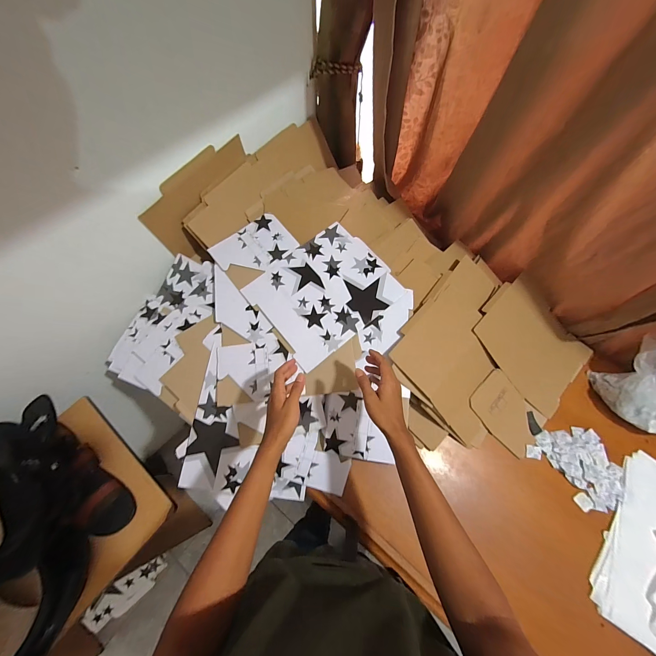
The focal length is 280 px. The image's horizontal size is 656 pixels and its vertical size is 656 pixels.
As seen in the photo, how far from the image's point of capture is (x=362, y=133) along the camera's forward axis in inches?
40.63

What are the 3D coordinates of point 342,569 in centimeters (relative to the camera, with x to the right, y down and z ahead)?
(2.1, 34.7, 40.7)

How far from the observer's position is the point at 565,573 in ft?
1.996

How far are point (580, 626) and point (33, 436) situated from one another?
4.083 ft

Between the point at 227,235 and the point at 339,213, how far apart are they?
33.0 cm

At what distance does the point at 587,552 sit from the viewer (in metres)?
0.621

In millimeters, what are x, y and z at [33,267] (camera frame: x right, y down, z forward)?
(-611, -126, 586)

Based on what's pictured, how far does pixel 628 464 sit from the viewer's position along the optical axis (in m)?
0.690

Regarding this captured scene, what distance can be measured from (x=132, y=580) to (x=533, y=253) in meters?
1.652

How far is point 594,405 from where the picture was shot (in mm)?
762

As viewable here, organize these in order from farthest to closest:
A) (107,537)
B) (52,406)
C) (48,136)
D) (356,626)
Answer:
(52,406)
(107,537)
(48,136)
(356,626)

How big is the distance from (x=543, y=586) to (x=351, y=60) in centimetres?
134.1

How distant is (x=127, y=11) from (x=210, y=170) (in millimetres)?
271

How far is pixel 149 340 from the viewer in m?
0.719

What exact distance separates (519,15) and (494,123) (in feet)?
0.497

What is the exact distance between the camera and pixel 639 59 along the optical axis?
1.315 ft

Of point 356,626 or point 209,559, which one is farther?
point 209,559

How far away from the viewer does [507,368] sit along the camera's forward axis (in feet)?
2.433

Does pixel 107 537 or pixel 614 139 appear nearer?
pixel 614 139

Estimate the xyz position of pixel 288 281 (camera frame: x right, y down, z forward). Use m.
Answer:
(-0.104, -0.121, 0.737)

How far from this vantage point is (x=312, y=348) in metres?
0.684

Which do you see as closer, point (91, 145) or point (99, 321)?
point (91, 145)

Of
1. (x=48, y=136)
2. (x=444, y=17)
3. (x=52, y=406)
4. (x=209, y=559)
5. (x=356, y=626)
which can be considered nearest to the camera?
(x=356, y=626)
